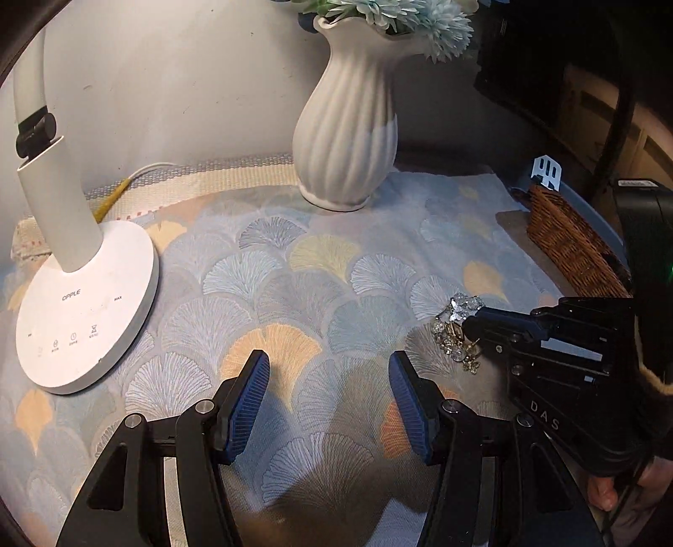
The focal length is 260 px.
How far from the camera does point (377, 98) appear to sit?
15.4 cm

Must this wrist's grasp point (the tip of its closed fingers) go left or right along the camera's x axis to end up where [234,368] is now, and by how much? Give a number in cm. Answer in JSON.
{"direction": "left", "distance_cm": 5.2}

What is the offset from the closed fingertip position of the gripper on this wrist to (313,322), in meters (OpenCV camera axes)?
(-0.011, -0.013, 0.026)

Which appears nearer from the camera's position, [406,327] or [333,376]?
[333,376]

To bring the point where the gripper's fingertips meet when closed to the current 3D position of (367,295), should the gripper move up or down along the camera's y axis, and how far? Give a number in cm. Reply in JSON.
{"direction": "up", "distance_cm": 2.9}

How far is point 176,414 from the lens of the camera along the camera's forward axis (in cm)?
10.7

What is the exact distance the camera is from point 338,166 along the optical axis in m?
0.190

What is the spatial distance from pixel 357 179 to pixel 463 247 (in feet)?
0.404

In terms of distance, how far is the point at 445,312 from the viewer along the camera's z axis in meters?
0.177

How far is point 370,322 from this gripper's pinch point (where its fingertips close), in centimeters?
4.2

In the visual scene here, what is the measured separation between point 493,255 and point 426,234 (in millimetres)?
81

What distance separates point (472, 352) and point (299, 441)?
0.412 feet

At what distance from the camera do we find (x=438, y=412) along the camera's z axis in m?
0.074

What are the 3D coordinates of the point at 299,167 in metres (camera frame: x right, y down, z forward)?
(-0.028, -0.105, 0.210)

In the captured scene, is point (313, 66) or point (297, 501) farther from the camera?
point (313, 66)

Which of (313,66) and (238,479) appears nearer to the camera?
(238,479)

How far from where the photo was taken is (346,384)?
135 millimetres

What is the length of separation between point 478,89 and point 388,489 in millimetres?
373

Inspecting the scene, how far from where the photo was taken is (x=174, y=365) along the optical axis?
124 millimetres

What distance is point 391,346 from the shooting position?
15.3 centimetres

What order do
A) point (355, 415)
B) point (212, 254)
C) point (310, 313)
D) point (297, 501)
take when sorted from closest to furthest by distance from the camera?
1. point (297, 501)
2. point (355, 415)
3. point (310, 313)
4. point (212, 254)

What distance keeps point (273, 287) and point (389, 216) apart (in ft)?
0.458

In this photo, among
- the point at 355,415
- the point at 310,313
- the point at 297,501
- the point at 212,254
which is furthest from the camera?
the point at 212,254

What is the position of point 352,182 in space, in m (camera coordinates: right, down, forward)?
(0.018, -0.087, 0.203)

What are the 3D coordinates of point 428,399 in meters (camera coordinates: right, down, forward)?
(0.035, 0.040, 0.082)

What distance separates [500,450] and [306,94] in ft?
1.042

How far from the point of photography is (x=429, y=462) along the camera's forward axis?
62mm
